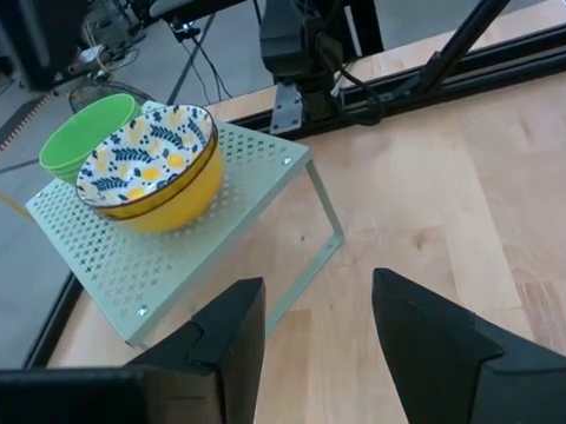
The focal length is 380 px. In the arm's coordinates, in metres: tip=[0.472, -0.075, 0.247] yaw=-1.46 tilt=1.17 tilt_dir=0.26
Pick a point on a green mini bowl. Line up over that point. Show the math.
Green mini bowl: pixel (81, 127)
Going straight down, the gripper lands: below the picture
Error right in the picture ≈ -0.267 m
Error up in the picture ≈ 0.313 m
Picture right, in the arm's axes = (cos(yaw), sin(yaw)) = (cos(-1.46), sin(-1.46)) = (0.111, -0.994)
Picture up, in the arm's axes = (-sin(yaw), cos(yaw)) = (0.994, 0.111)
Move = error right × picture right + error up × picture up = -0.267 × (0.111, -0.994) + 0.313 × (0.994, 0.111) = (0.281, 0.300) m
Goal = tip + move = (0.472, -0.075) + (0.281, 0.300) = (0.753, 0.225) m
Distance to move = √(0.281² + 0.300²) = 0.411 m
Lined up before the move (within 0.02 m)? 0.411 ≥ 0.02, so no
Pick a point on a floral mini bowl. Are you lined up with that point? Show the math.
Floral mini bowl: pixel (150, 153)
Going straight down, the gripper lands: below the picture
Error right in the picture ≈ -0.156 m
Error up in the picture ≈ 0.221 m
Picture right, in the arm's axes = (cos(yaw), sin(yaw)) = (cos(-1.46), sin(-1.46)) = (0.111, -0.994)
Picture up, in the arm's axes = (-sin(yaw), cos(yaw)) = (0.994, 0.111)
Move = error right × picture right + error up × picture up = -0.156 × (0.111, -0.994) + 0.221 × (0.994, 0.111) = (0.202, 0.180) m
Goal = tip + move = (0.472, -0.075) + (0.202, 0.180) = (0.674, 0.105) m
Distance to move = √(0.202² + 0.180²) = 0.271 m
Lined up (within 0.02 m)? 0.271 ≥ 0.02, so no
